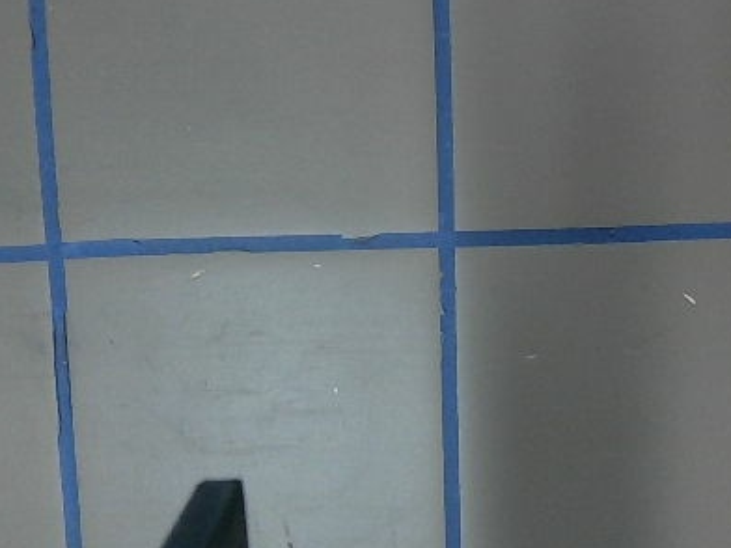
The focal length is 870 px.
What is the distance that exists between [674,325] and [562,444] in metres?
0.10

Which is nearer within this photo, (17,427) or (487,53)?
(487,53)

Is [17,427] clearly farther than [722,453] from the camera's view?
Yes

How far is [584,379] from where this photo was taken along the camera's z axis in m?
0.52

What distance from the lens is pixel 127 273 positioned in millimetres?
546

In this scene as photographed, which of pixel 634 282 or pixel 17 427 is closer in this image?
pixel 634 282

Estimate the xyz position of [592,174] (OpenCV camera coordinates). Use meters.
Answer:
(0.135, -0.060, 0.513)

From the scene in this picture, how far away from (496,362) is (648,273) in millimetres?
106

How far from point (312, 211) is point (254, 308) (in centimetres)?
6.9

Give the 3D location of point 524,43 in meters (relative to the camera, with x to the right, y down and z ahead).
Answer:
(0.094, -0.136, 0.510)

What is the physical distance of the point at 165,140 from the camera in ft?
1.76

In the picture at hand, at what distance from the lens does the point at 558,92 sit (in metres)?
0.51

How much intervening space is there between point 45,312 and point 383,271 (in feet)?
0.68

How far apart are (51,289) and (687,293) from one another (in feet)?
1.27

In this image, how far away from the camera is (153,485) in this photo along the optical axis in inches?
21.91

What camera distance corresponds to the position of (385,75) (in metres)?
0.52

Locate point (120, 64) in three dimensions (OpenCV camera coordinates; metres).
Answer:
(-0.145, -0.124, 0.534)

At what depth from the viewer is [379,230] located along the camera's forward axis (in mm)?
528

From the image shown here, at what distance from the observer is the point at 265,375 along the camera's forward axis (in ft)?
1.78

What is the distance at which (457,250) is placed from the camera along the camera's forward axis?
1.722 feet

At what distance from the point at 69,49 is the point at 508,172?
27.0 centimetres
